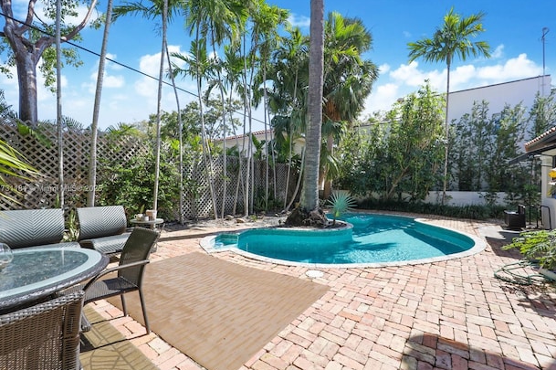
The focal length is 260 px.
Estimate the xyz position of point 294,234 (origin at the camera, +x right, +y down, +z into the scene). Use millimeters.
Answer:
(536, 1622, 8405)

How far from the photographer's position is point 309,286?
156 inches

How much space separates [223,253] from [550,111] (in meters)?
17.4

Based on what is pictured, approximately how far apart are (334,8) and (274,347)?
13939 mm

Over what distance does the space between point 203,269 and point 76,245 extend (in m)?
2.17

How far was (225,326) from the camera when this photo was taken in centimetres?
286

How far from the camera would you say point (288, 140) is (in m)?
13.3

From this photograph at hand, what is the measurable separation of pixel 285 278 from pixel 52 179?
6680 mm

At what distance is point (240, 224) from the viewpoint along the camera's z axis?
9.87m

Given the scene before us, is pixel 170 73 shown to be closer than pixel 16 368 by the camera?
No

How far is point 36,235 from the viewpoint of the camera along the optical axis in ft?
14.1

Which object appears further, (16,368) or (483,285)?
(483,285)

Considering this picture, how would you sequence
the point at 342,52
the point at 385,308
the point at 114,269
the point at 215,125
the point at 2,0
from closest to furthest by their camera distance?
the point at 114,269, the point at 385,308, the point at 2,0, the point at 342,52, the point at 215,125

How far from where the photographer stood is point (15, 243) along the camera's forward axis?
13.3 feet

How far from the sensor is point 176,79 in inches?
366

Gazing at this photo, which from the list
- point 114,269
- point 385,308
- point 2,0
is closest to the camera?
point 114,269

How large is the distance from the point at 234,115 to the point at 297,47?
14324 millimetres

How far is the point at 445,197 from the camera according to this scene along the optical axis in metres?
13.4

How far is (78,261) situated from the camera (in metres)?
2.35

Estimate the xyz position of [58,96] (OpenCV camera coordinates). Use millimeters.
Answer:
(-5113, -2061, 6025)

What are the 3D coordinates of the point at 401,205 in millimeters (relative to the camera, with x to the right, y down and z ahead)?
(6874, 1132, 14349)

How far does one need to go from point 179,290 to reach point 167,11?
25.4 feet

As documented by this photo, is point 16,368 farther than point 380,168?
No
